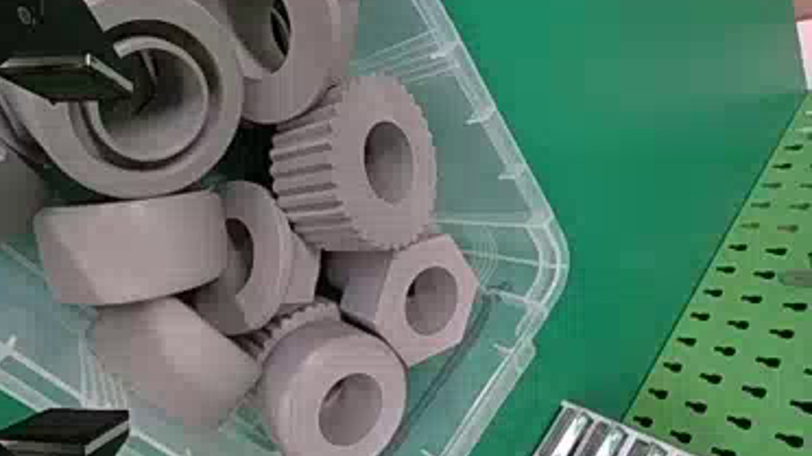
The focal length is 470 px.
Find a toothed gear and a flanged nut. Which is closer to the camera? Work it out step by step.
Toothed gear: at (354, 153), depth ≈ 26.1 cm
Flanged nut: at (431, 306), depth ≈ 37.0 cm
Compare the depths: 26.1 < 37.0
Closer: toothed gear
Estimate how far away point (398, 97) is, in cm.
29.2
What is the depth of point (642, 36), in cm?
60.8
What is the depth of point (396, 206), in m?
0.29
